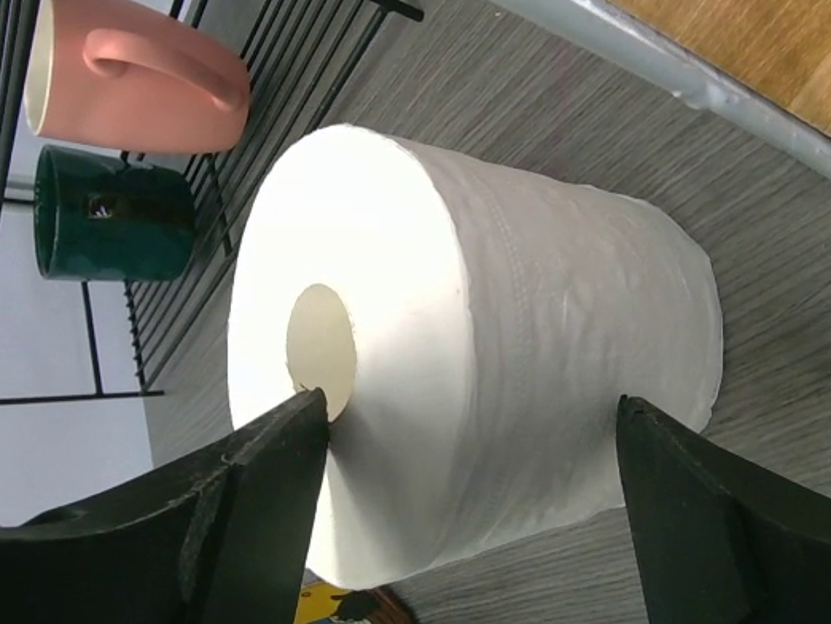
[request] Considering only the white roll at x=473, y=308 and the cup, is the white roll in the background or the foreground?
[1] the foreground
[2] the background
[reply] 1
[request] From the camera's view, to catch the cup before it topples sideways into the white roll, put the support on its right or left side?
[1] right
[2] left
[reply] 1
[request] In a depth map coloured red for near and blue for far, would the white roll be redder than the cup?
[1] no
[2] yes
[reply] 2
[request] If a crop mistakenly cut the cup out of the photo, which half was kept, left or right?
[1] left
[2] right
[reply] 2
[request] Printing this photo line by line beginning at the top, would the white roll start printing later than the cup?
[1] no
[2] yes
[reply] 2
